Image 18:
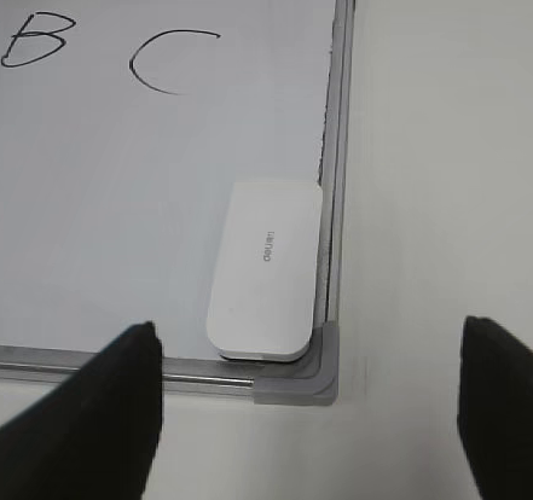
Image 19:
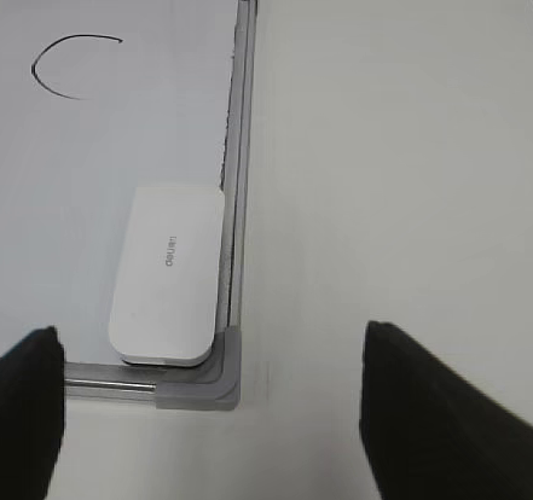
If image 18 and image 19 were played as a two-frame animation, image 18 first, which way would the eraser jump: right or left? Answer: left
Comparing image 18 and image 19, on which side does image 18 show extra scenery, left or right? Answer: left
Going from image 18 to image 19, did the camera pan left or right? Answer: right
